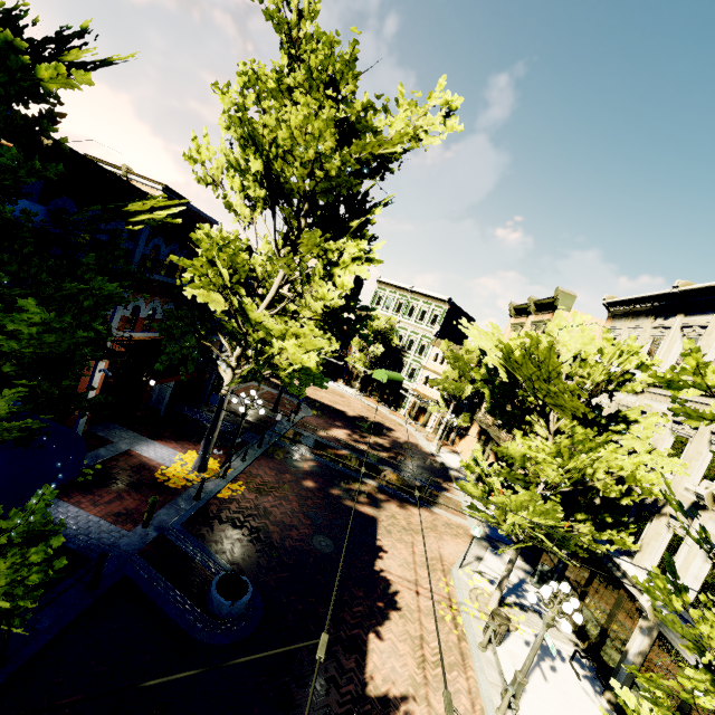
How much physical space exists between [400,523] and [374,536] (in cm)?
239

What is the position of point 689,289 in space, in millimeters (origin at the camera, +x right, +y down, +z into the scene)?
(13052, -2654, 14039)

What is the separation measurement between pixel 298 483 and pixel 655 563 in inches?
539

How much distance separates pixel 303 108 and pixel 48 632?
45.4 ft

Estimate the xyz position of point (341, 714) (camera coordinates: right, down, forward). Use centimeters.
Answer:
(-36, 787, 788)

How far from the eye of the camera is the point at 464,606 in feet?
42.0

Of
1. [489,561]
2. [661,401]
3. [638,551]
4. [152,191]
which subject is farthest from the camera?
[152,191]

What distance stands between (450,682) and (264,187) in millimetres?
15568

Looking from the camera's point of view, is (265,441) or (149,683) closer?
(149,683)

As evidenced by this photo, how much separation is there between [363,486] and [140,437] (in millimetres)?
11091

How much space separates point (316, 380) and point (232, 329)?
3.52m

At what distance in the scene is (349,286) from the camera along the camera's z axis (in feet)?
36.5

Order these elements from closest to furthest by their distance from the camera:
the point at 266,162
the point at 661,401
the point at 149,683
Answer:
the point at 149,683
the point at 266,162
the point at 661,401

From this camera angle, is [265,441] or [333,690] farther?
[265,441]

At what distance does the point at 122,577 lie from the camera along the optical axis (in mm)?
8898

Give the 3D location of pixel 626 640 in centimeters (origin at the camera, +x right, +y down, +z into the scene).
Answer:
(880, 927, 1170)

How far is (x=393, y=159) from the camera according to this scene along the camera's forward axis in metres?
13.6

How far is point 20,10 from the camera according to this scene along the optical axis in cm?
336

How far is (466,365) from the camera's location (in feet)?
102

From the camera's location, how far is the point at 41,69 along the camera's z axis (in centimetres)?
296

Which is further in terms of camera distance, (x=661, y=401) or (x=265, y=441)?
(x=265, y=441)

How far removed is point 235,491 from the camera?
14.4 metres

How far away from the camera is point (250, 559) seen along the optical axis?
11234 millimetres
